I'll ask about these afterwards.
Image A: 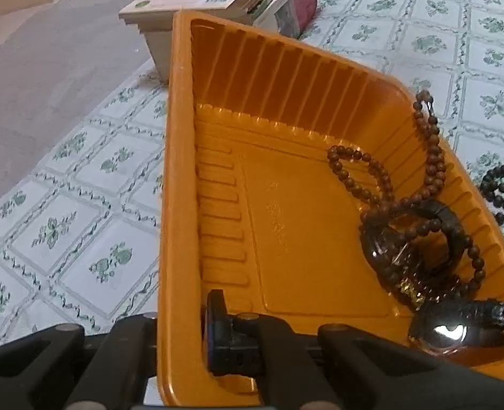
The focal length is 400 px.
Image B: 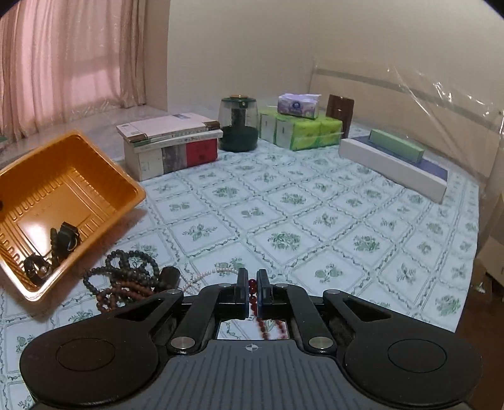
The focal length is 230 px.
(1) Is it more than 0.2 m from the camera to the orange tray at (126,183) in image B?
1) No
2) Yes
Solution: 2)
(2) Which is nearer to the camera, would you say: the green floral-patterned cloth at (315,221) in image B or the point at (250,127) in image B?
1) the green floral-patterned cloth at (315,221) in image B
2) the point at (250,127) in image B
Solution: 1)
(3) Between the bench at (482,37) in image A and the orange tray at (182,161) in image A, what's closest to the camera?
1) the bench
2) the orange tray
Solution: 2)
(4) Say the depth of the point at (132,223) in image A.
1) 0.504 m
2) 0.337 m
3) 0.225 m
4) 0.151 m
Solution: 2)
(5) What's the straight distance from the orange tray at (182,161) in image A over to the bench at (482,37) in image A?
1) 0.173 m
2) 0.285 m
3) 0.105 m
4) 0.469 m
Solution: 4)
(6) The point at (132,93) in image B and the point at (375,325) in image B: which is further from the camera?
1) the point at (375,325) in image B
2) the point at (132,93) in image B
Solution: 2)
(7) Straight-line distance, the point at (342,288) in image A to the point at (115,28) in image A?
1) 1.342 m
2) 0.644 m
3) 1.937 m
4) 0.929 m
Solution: 2)
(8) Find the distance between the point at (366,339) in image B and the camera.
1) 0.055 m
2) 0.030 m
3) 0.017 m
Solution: 1)
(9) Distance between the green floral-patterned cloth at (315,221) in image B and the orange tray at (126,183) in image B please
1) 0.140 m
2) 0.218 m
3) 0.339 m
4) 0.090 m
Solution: 3)
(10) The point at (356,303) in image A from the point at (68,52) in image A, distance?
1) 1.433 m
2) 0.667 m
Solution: 2)
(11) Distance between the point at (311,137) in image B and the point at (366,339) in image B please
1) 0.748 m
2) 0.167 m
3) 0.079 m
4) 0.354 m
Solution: 1)
